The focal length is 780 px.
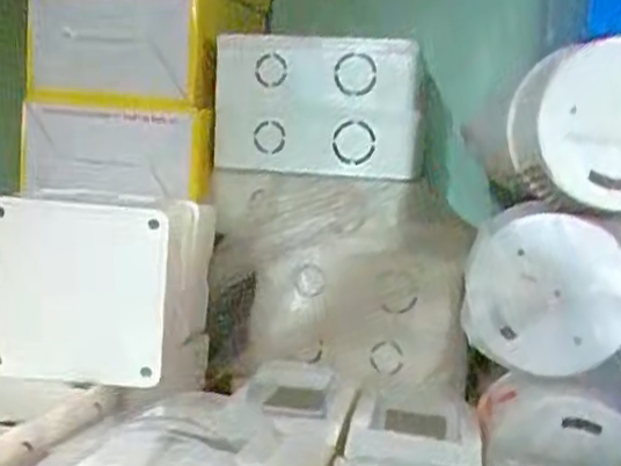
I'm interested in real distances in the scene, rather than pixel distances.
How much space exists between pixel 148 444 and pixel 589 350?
0.829ft

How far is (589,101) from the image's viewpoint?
42.9 centimetres

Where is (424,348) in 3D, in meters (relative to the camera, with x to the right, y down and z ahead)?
(0.084, 0.085, 0.573)

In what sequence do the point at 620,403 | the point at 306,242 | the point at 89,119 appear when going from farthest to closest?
the point at 89,119 → the point at 306,242 → the point at 620,403

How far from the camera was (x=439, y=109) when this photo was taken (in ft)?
2.42

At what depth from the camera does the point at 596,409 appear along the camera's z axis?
438mm

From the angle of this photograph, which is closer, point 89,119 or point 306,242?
point 306,242

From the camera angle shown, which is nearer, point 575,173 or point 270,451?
point 270,451

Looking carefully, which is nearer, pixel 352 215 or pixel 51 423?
pixel 51 423

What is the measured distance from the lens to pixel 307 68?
2.021ft

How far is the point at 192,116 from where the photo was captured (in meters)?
0.58

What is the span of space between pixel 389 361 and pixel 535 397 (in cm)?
14.5

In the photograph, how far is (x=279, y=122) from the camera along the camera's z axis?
61.3 centimetres

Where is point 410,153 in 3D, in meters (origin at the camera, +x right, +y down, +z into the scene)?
(0.077, -0.061, 0.596)

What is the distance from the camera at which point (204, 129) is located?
23.99 inches

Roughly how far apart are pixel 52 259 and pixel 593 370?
322mm

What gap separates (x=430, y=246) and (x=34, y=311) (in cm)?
27.9

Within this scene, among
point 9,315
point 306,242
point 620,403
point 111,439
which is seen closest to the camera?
point 111,439

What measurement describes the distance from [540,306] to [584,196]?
0.223ft

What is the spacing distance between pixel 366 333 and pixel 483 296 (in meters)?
0.13

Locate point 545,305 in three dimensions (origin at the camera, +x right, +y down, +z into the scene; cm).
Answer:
(13.6, 4.2, 45.0)

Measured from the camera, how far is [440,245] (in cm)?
56.7

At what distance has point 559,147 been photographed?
43.4cm
